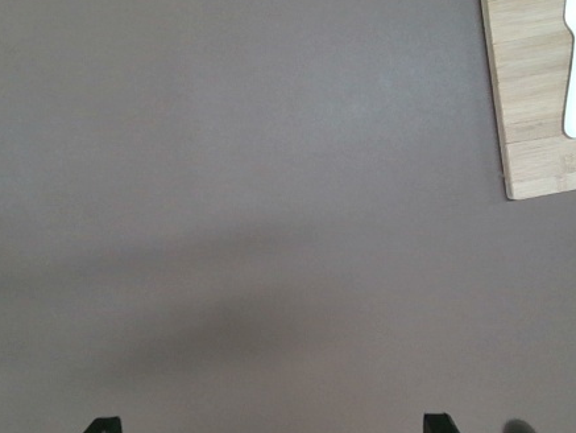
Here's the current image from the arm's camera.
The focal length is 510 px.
From where the picture was taken, point 438,66 is about nineteen inches away.
From the viewpoint of this photo, the wooden cutting board seen at 529,78 is nineteen inches away.
Judging by eye, point 259,213 is twenty inches from the camera.
From where the picture was taken, point 513,201 is about twenty inches away.
The straight-line distance between the wooden cutting board seen at 529,78 and point 365,231 is eight inches.
